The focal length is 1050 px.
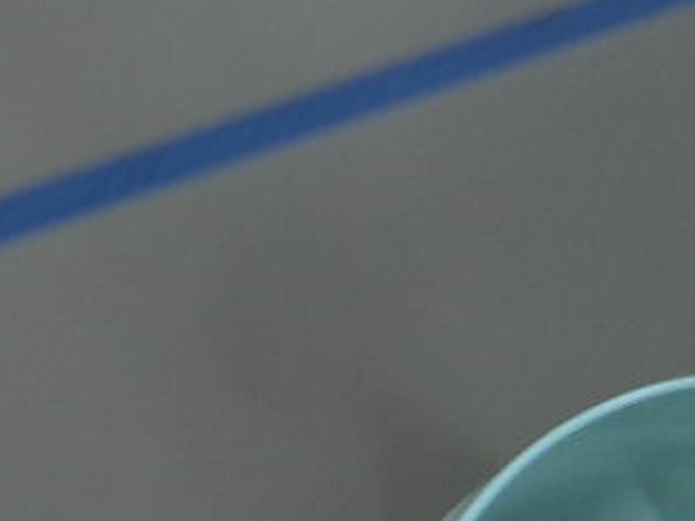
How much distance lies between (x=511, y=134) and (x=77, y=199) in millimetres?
106

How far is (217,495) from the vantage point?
0.228m

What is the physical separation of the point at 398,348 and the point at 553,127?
69mm

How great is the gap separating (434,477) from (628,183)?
0.088m

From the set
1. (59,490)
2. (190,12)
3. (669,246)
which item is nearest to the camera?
(59,490)

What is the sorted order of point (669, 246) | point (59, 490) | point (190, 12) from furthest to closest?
point (669, 246), point (190, 12), point (59, 490)

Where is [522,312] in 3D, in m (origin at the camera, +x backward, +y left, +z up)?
(-0.252, -0.041, -0.012)

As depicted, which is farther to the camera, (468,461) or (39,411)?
(468,461)

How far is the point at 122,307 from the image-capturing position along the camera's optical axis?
229 mm

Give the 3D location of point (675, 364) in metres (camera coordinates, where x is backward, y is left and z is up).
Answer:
(-0.260, -0.080, -0.025)

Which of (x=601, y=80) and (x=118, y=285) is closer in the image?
(x=118, y=285)

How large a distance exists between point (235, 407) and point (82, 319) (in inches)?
1.53

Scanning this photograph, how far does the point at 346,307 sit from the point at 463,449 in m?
0.042

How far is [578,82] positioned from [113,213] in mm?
120

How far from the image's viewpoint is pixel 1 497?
0.711 ft

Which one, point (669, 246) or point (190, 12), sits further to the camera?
point (669, 246)

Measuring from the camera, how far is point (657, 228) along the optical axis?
26.5 cm

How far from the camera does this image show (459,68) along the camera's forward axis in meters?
0.258

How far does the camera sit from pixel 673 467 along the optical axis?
21.1 cm

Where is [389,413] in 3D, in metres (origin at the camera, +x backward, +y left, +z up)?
(-0.240, -0.009, -0.035)

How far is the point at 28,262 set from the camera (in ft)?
0.738

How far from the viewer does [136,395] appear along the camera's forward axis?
22.7cm

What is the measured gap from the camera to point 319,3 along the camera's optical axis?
251 millimetres
